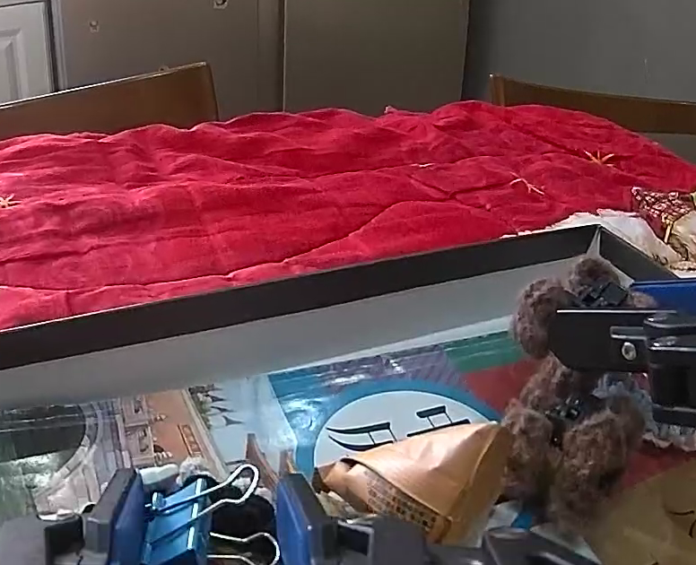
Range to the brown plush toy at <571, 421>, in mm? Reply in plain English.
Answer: Along the camera's viewing axis, the brown plush toy at <571, 421> is 199 millimetres out.
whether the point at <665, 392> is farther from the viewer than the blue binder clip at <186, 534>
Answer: Yes.
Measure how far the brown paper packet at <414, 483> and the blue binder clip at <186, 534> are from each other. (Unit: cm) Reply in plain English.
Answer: The distance from the brown paper packet at <414, 483> to the blue binder clip at <186, 534> is 5.9 centimetres.
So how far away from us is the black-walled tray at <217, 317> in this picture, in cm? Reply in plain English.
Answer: The camera sees the black-walled tray at <217, 317> at a depth of 23.3 centimetres.
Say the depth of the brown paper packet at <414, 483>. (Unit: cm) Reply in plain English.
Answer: The camera is separated from the brown paper packet at <414, 483> by 15.9 centimetres.
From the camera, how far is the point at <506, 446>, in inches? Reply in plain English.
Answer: The distance from the camera to the point at <506, 446> is 6.3 inches.
